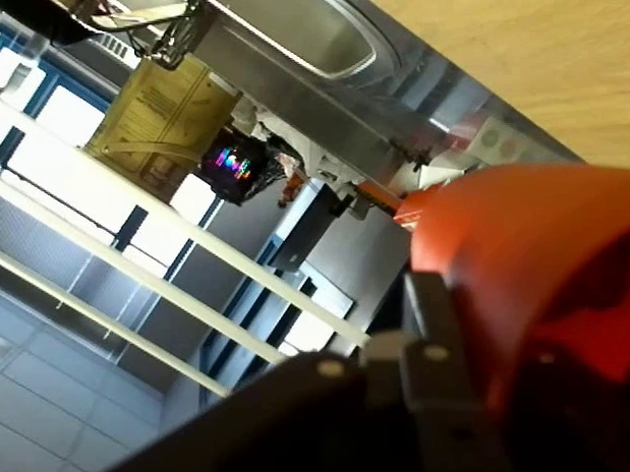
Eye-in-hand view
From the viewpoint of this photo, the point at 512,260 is 14.3 cm away.
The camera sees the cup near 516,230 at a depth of 15.1 cm.
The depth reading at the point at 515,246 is 14.6 cm.
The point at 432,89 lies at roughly 78.7 cm from the camera.
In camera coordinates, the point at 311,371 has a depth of 11.8 cm.
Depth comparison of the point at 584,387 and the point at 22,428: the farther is the point at 22,428.
